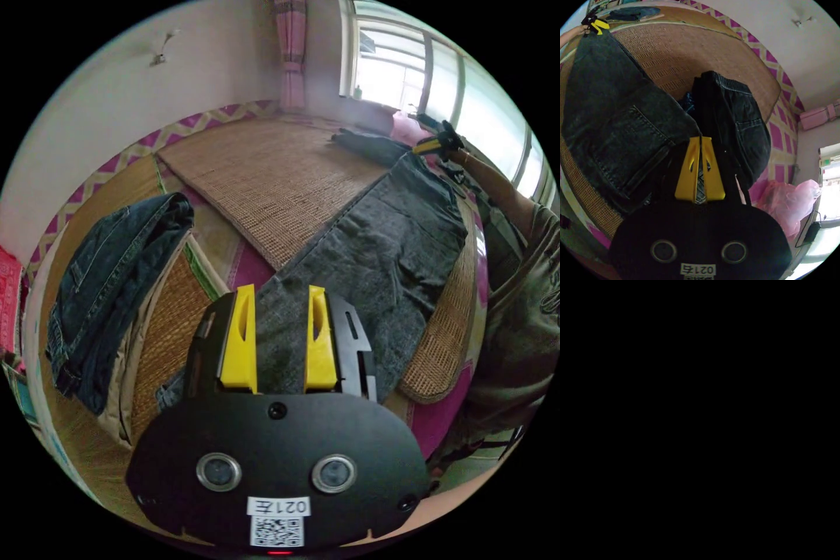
Camera-to-spot at (786, 153) range?
A: 34 inches
B: 79 inches
C: 52 inches
D: 22 inches
D
Identify the one closer to the camera: the spot at (766, 113) or the mat at (680, 55).
A: the mat at (680, 55)
B: the spot at (766, 113)
A
distance the spot at (763, 61) and the mat at (680, 55)
A: 19 inches
B: 58 inches
C: 33 inches
D: 11 inches
B
What depth does the camera see the spot at (644, 64) at?
A: 35 inches
B: 10 inches
C: 5 inches
D: 18 inches
B
